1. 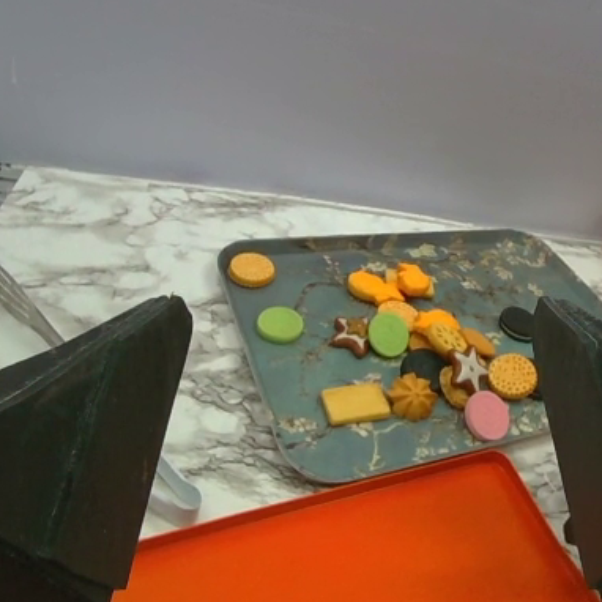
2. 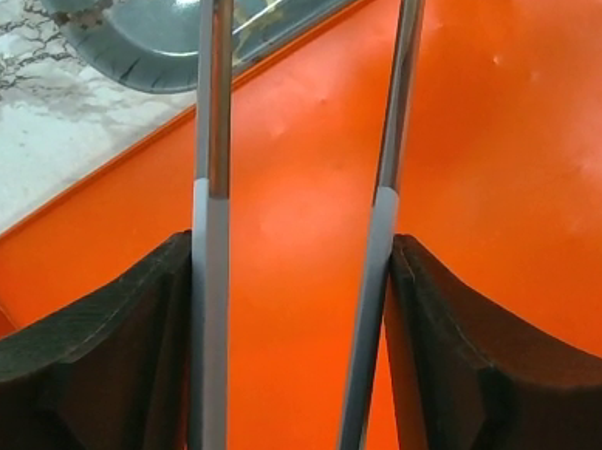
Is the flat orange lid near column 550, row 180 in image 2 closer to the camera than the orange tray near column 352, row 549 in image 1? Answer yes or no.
yes

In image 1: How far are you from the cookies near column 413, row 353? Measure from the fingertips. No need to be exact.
45 cm

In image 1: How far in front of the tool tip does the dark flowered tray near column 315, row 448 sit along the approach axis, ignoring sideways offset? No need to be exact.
11 cm

